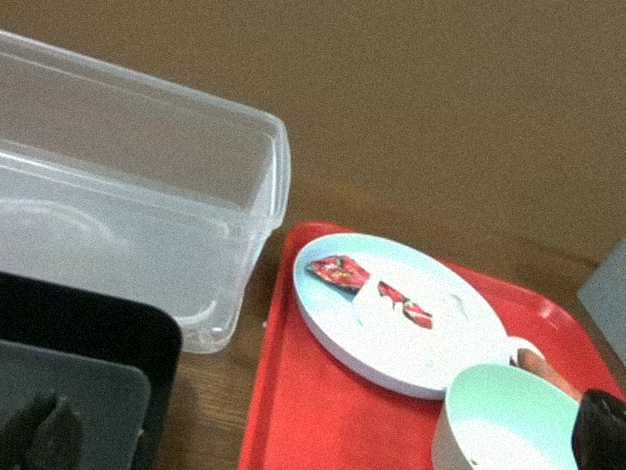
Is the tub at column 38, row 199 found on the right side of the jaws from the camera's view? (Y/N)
N.
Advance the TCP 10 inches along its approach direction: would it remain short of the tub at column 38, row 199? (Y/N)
N.
